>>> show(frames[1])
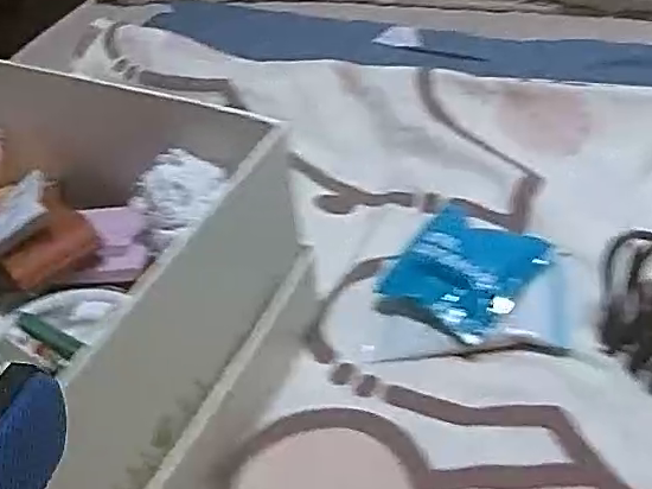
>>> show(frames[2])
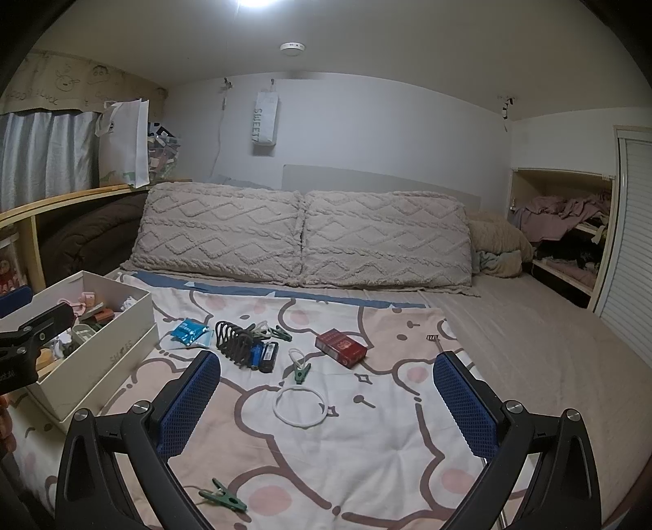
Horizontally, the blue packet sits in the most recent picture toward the left.
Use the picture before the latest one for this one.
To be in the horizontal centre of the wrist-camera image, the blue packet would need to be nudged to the left.
